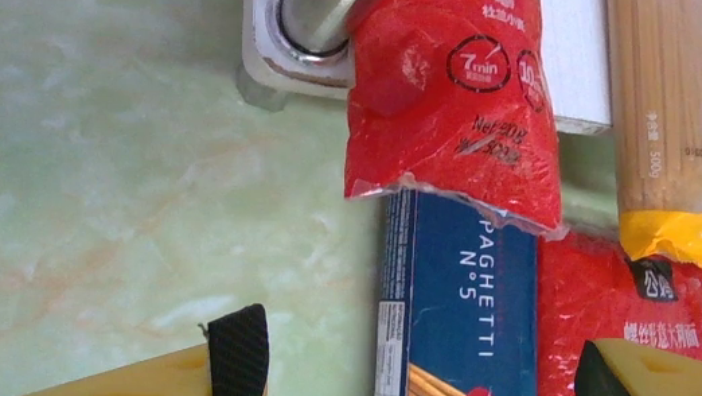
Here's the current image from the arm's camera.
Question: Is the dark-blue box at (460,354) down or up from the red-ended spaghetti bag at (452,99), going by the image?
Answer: down

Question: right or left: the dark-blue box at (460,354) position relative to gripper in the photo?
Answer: right

